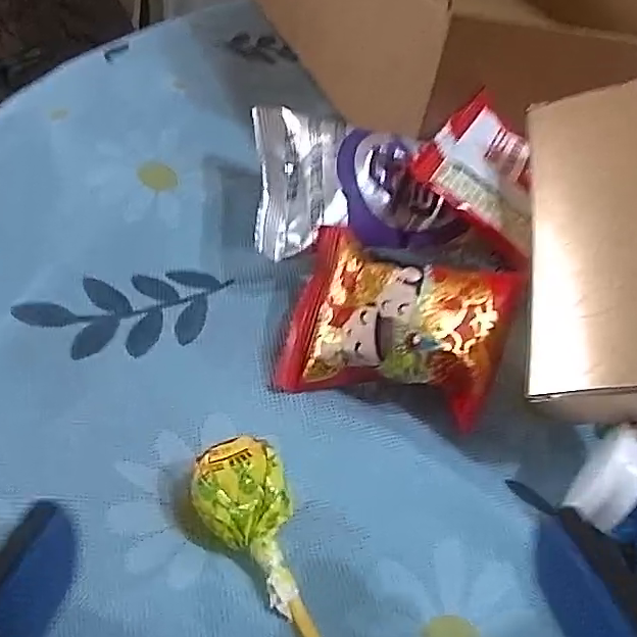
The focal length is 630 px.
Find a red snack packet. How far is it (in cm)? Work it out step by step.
Location: (365, 317)
Edges: (296, 305), (500, 356)
Apparent size = sqrt((500 - 296)**2 + (356 - 305)**2) = 210 px
Real size ~ 6.3 cm
Depth = focal length * real size / apparent size = 630 * 6.3 / 210 = 18.9 cm
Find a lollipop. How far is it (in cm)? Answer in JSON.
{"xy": [241, 492], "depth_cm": 14.5}
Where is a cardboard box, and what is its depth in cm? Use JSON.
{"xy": [609, 345], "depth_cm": 15.2}
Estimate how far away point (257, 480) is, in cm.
14.7
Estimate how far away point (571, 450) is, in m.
0.185
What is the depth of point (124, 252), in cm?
21.1
